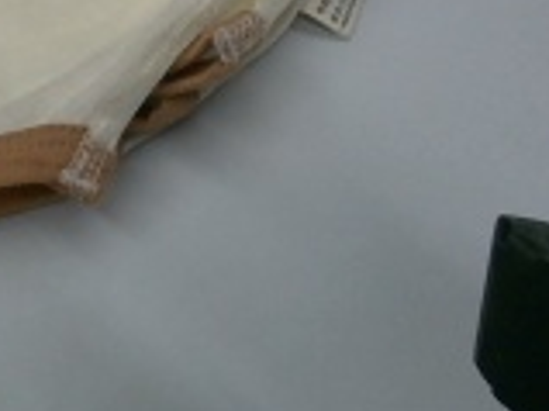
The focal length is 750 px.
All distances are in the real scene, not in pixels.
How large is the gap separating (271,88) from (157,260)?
5.4cm

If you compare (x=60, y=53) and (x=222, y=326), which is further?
(x=60, y=53)

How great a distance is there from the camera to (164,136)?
0.594ft

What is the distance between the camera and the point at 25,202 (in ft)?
0.553

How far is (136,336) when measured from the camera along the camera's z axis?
0.512 ft

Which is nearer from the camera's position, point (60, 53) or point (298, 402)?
point (298, 402)

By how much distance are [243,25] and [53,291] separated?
72 millimetres

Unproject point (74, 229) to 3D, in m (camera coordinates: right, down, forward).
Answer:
(-0.046, 0.006, 0.168)

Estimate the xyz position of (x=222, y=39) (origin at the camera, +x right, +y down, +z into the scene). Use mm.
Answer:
(-12, -36, 163)

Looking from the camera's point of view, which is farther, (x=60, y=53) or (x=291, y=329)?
(x=60, y=53)

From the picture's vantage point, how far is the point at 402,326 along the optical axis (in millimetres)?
161

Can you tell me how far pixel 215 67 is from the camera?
167 mm

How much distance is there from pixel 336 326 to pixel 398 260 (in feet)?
0.067

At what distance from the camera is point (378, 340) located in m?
0.159

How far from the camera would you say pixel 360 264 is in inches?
6.59

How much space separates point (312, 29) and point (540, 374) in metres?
0.126

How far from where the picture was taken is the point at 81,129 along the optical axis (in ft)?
0.500

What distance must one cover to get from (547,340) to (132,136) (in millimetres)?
106

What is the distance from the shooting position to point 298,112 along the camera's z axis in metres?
0.186

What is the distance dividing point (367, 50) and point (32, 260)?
0.323ft

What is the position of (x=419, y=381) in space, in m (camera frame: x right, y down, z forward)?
(0.028, 0.035, 0.155)
